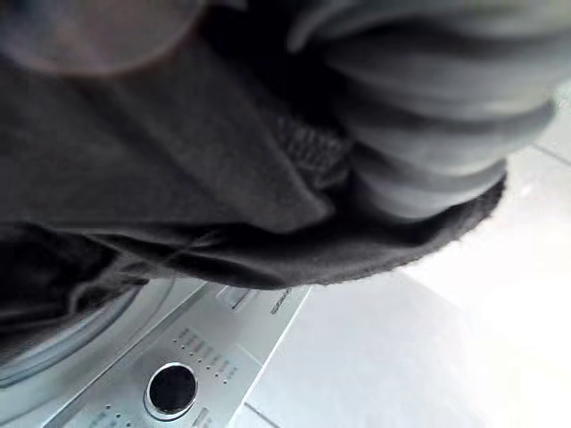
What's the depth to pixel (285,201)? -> approx. 6.6 centimetres
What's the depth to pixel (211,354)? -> approx. 30.2 centimetres
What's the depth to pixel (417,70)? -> approx. 4.3 centimetres
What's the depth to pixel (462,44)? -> approx. 4.1 centimetres
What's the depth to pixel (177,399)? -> approx. 25.4 centimetres
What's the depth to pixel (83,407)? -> approx. 23.6 centimetres
